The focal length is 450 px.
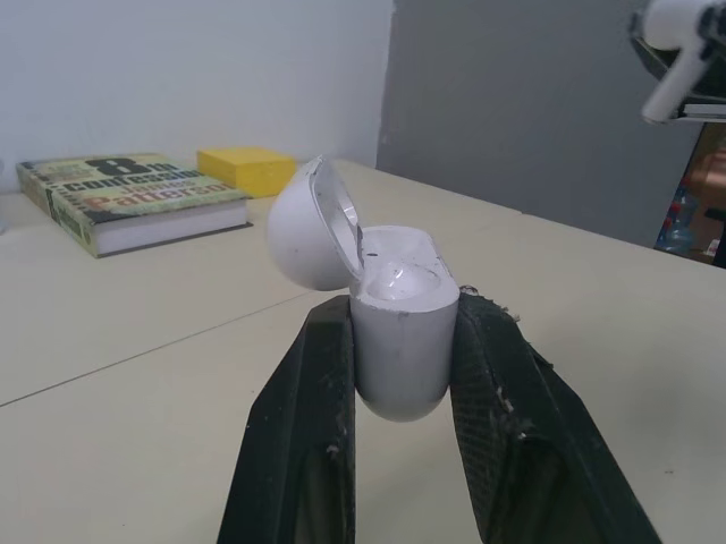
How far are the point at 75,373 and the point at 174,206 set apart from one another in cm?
21.2

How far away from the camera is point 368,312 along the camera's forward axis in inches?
3.06

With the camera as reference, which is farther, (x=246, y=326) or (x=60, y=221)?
(x=60, y=221)

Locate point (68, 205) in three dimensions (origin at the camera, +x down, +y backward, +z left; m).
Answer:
(-0.061, -0.406, 0.271)

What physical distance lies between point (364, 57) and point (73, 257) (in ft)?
2.112

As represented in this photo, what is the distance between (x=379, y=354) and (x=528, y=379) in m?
0.026

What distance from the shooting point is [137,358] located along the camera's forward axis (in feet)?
0.882

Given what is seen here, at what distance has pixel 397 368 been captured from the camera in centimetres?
8.0

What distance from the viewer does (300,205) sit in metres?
0.076

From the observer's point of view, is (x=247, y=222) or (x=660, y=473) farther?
(x=247, y=222)

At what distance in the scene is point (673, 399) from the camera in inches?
11.05

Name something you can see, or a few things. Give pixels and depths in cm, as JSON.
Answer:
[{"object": "earbud case", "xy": [403, 341], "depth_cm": 7.7}]

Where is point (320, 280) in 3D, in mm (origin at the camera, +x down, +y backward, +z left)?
(2, -81, 8)

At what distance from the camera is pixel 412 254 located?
87 mm

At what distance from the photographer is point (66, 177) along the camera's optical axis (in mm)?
479

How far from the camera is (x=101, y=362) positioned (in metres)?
0.263

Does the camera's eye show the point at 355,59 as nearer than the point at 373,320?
No

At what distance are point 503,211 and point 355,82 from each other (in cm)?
38.5
